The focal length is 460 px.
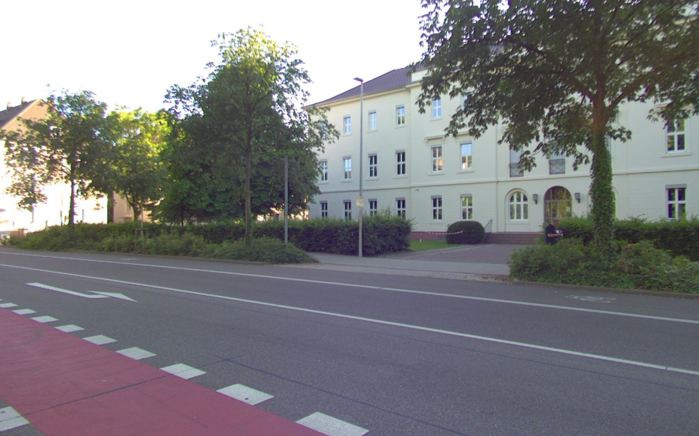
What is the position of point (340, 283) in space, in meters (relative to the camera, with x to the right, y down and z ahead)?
(-0.22, 1.65, 12.04)

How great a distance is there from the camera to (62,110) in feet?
96.8

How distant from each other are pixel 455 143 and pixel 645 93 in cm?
2477

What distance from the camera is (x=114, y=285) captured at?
11362 millimetres

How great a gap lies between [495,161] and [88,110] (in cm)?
2840

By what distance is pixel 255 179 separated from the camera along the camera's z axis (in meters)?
33.8

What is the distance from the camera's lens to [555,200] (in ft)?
114

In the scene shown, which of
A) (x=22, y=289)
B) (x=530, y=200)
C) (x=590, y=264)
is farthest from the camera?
(x=530, y=200)

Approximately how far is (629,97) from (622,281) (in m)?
4.78

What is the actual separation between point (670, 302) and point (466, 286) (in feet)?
13.7

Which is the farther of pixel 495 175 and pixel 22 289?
pixel 495 175

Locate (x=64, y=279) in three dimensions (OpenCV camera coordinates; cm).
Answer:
(-774, 162, 1253)

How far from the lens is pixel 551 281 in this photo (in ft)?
38.5

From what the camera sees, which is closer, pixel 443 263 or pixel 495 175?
pixel 443 263

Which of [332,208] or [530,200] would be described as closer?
[530,200]

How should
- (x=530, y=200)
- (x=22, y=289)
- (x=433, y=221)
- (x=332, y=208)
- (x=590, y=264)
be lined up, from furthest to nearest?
(x=332, y=208), (x=433, y=221), (x=530, y=200), (x=590, y=264), (x=22, y=289)

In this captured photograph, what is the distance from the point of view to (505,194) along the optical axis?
33999 mm

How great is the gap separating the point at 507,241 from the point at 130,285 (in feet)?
82.7

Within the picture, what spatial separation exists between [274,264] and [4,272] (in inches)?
347

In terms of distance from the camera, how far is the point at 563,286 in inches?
445

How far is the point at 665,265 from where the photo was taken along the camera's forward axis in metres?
11.1

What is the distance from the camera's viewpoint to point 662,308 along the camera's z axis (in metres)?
8.38

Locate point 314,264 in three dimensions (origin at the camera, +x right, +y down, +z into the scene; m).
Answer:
(-1.46, 1.87, 19.27)
